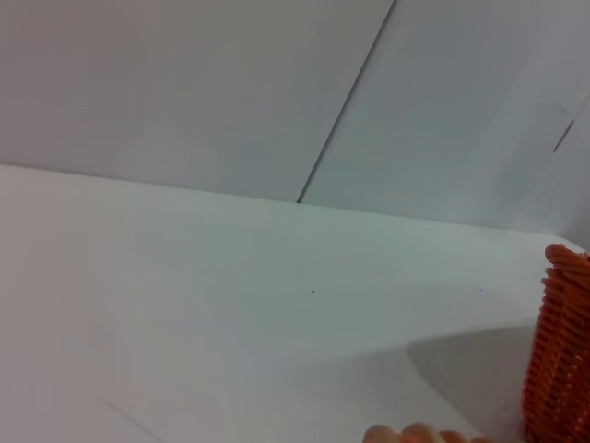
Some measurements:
1. depth from camera for the spot at (472, 57)
In inches, please. Return JSON.
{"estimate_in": 20.1}
2. Estimate the distance from the camera to the spot at (458, 149). In inches, please. Return JSON.
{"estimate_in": 23.0}
3. What's the camera depth reading for the spot at (412, 64) (inches)? Return JSON.
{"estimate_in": 18.5}
4. Distance of the spot at (401, 45) from camera < 9 inches? Return JSON.
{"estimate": false}
